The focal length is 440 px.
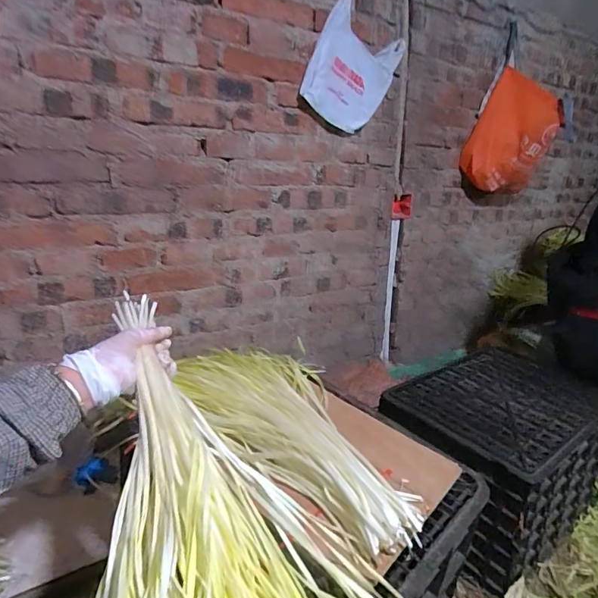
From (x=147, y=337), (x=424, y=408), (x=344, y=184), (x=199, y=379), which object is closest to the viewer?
(x=147, y=337)

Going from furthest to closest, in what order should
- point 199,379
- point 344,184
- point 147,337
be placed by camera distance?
point 344,184 → point 199,379 → point 147,337

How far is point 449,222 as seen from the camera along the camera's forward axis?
64.19 inches

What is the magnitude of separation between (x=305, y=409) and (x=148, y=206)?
611mm

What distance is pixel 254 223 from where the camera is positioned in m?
1.179

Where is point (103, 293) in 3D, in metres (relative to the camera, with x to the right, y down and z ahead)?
(-0.449, -0.013, 1.025)

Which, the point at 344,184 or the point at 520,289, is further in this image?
the point at 520,289

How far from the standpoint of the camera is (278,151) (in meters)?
1.161

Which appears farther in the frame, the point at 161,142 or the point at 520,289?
the point at 520,289

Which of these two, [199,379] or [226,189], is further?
[226,189]

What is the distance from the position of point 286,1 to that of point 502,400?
3.664 feet

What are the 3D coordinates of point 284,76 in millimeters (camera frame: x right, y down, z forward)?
(-37, -578, 1127)

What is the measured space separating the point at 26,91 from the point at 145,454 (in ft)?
2.507

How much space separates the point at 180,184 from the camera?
1047mm

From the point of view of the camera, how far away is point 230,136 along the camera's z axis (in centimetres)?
108.7

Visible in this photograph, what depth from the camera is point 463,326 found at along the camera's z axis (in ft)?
5.982

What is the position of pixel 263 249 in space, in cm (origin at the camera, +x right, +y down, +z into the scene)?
(-9.8, -13.8, 121.6)

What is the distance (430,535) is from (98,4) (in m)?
1.105

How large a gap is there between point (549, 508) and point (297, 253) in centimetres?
86.0

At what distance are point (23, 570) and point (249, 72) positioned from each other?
1.135 meters

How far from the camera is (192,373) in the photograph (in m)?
0.830

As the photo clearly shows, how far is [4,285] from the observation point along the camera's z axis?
3.025ft

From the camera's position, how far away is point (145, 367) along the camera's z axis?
548 millimetres
